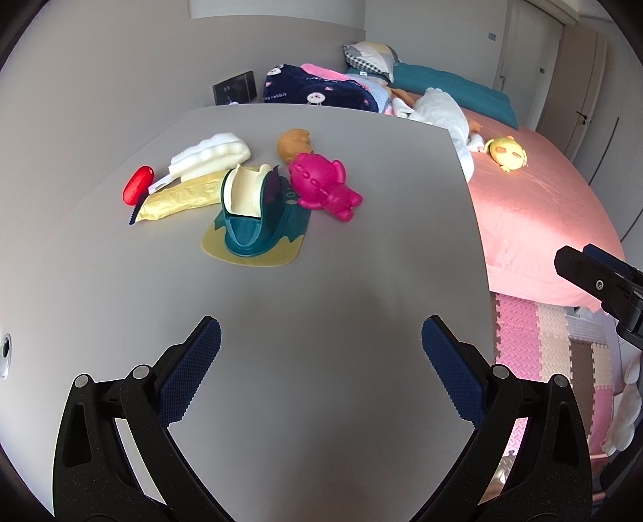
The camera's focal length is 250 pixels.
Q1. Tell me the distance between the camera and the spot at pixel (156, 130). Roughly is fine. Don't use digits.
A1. thirty-three centimetres

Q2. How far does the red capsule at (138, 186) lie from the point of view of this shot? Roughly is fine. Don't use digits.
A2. twenty centimetres

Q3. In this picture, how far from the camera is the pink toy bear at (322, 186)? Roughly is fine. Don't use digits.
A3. eighteen centimetres

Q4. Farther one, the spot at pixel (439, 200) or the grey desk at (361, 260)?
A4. the spot at pixel (439, 200)

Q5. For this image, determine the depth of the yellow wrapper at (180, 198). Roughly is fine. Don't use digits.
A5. nineteen centimetres

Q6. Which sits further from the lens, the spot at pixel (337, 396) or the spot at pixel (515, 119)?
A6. the spot at pixel (515, 119)

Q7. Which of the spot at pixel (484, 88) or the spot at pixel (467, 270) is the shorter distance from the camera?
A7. the spot at pixel (467, 270)

